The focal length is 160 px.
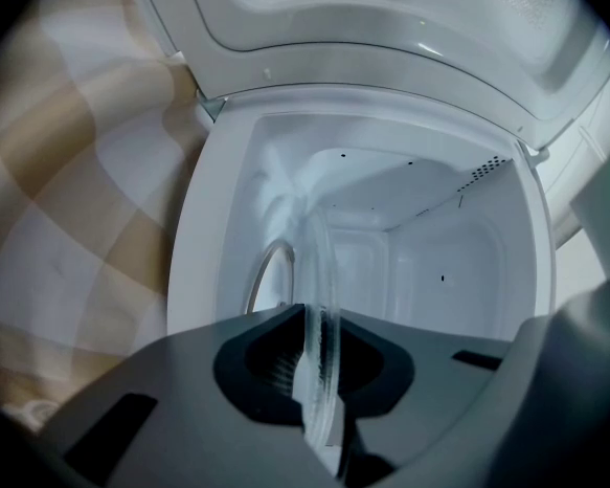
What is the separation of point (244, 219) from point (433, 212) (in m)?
0.21

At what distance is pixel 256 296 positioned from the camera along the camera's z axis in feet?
0.38

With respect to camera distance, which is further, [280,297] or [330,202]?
[330,202]

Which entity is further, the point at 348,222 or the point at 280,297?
the point at 348,222

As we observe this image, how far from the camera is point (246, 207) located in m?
0.08

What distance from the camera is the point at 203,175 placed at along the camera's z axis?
67mm

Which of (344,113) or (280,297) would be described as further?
(280,297)

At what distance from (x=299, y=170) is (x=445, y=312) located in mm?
226

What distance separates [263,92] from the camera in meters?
0.06

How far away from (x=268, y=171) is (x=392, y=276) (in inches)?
11.31

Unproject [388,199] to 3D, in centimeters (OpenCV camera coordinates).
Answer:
(11.4, -6.0, 19.4)

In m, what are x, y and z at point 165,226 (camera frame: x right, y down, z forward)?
(-0.076, -0.008, 0.070)

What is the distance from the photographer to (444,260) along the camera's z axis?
0.15 m

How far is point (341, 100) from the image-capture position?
5.9 centimetres

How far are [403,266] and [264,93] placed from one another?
0.30 metres

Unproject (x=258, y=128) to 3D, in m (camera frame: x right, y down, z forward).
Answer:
(-0.026, -0.062, 0.072)

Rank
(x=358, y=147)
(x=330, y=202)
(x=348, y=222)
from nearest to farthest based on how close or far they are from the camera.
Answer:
(x=358, y=147) < (x=330, y=202) < (x=348, y=222)

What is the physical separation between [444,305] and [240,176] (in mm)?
237

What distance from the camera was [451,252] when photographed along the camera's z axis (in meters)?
0.14

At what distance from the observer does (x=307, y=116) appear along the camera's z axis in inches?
2.69

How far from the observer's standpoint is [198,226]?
6.4 centimetres

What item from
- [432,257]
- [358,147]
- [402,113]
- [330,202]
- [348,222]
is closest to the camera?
[402,113]
